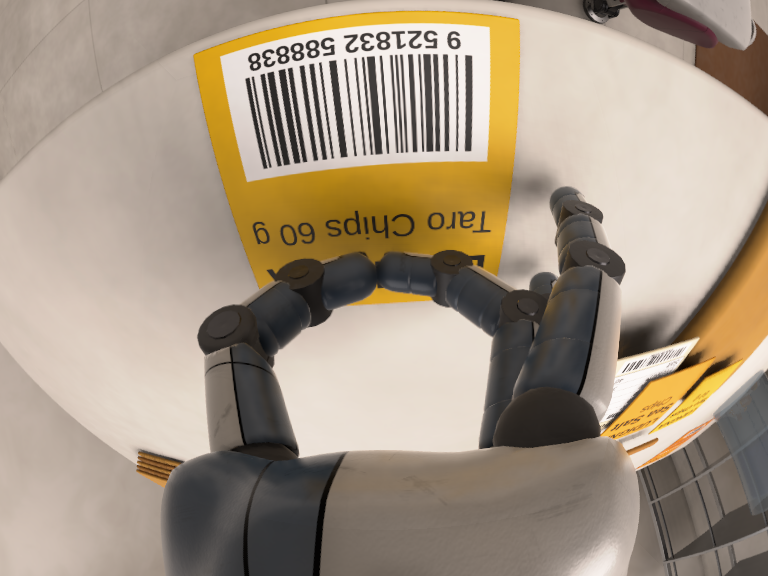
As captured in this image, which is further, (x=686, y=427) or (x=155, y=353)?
(x=686, y=427)

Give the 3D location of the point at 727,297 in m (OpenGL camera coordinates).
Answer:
(0.308, -0.009, -0.151)

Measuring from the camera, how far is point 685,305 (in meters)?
0.182

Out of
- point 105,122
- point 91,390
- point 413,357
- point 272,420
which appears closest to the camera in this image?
point 272,420

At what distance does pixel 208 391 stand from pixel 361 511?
2.57 inches

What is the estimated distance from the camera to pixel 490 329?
0.095m

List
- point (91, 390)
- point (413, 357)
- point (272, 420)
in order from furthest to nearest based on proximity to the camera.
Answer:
point (91, 390)
point (413, 357)
point (272, 420)

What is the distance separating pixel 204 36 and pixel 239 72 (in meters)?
0.876

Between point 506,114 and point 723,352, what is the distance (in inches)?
15.89

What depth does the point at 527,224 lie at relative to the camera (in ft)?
0.456

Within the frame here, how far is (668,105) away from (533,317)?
144 mm

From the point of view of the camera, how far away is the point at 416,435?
0.943 ft

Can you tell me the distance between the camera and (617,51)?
0.259 ft

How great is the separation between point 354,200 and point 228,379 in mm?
89

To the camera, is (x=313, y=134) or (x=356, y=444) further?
(x=356, y=444)

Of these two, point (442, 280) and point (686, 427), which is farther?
point (686, 427)

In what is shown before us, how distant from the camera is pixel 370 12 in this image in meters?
0.081

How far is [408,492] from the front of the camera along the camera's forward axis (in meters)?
0.029

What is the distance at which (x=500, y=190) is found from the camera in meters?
0.126

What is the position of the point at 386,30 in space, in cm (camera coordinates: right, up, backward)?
(0.1, 9.3, -8.4)

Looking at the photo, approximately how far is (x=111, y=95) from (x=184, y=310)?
13.9 cm

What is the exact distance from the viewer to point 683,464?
1.526 metres

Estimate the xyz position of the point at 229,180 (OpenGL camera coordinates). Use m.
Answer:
(-0.069, 0.048, -0.120)
